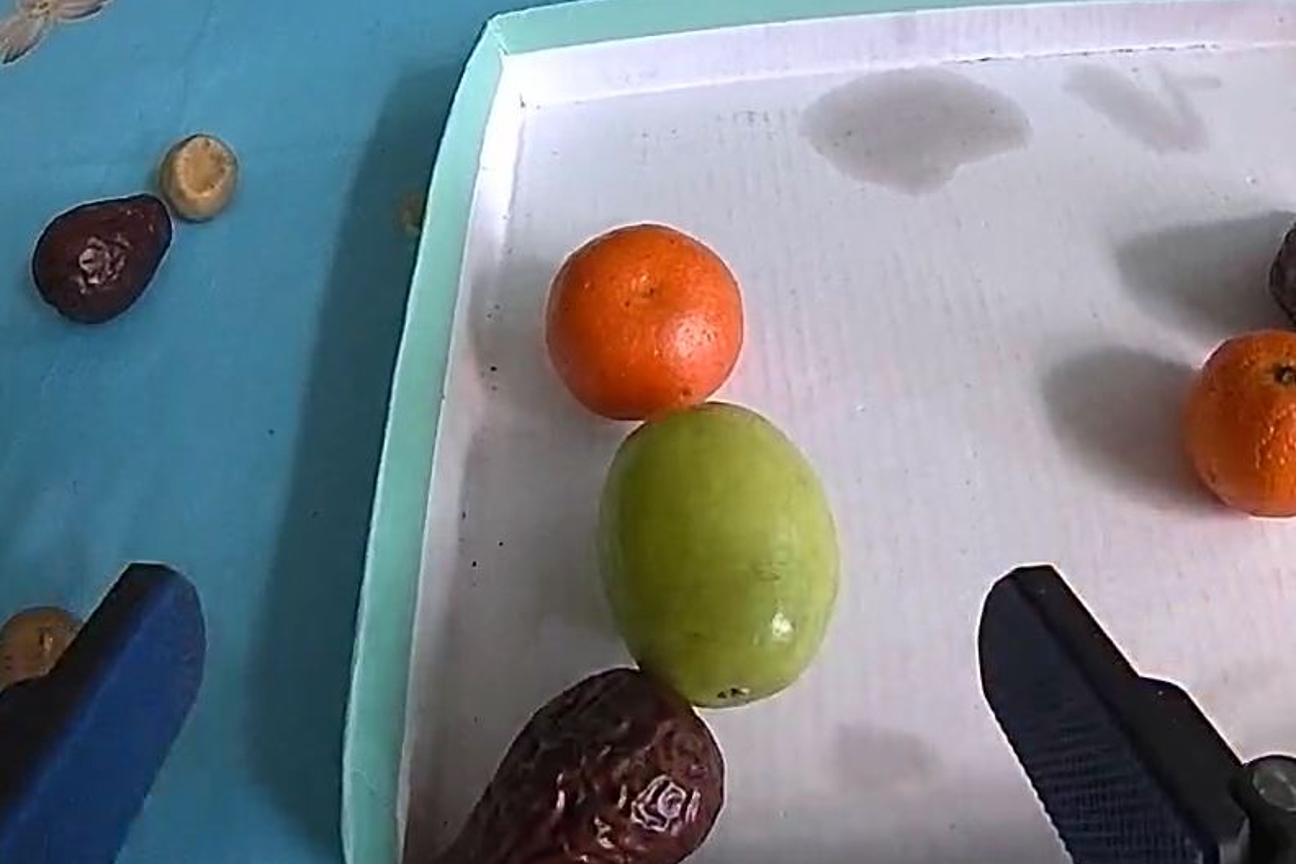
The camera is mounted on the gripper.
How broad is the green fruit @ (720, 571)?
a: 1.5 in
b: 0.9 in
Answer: a
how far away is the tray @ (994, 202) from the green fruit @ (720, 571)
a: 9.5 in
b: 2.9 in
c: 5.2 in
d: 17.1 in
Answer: c
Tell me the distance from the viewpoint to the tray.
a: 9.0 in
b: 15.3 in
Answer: a
